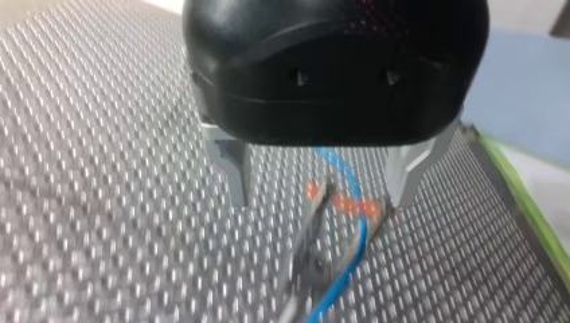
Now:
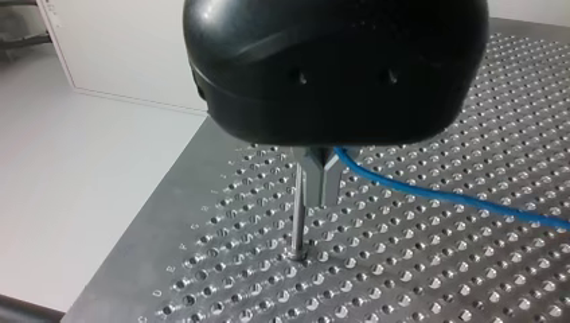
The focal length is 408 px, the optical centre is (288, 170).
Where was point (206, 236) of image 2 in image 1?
out of view
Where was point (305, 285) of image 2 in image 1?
out of view
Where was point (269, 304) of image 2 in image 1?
out of view
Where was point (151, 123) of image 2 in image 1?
out of view
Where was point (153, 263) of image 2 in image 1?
out of view
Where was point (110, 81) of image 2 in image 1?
out of view
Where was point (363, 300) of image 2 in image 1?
out of view
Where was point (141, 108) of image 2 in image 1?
out of view
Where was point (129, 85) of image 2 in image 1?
out of view
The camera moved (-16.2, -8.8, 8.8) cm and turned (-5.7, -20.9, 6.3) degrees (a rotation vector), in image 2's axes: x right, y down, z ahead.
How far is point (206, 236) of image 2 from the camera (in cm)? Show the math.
Same point in image 1: out of view, so can't triangulate
Depth by eye ≈ 31.8 cm
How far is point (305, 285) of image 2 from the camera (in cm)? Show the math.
Same point in image 1: out of view, so can't triangulate
Depth by eye ≈ 29.0 cm
